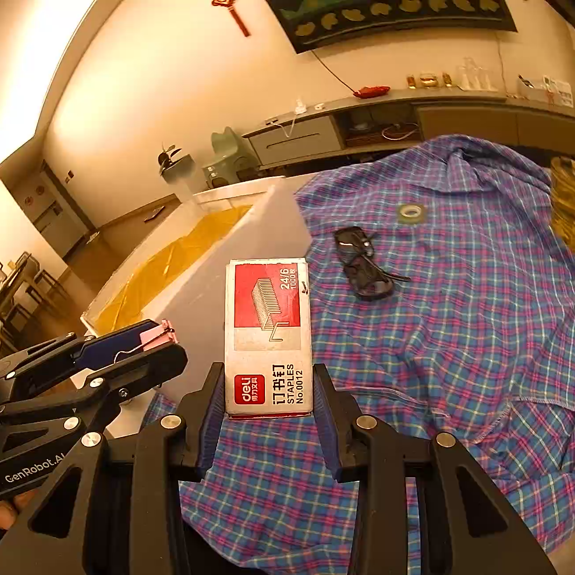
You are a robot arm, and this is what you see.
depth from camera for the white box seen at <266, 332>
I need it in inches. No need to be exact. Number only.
5
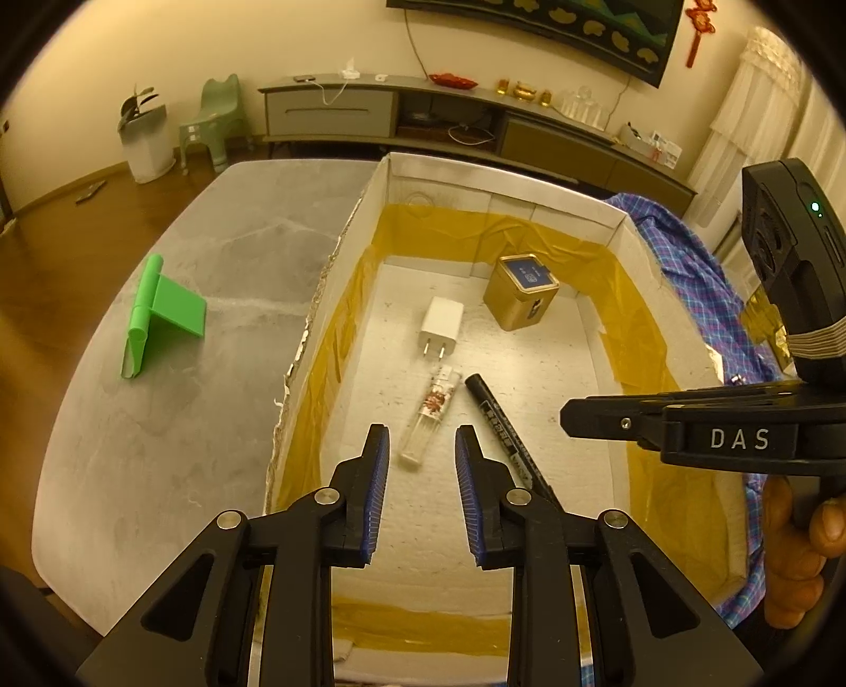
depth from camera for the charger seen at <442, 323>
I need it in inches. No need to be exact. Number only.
10
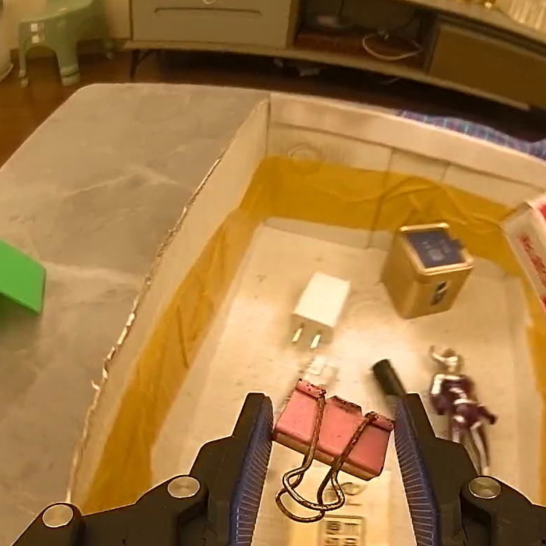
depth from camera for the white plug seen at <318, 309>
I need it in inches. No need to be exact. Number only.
11
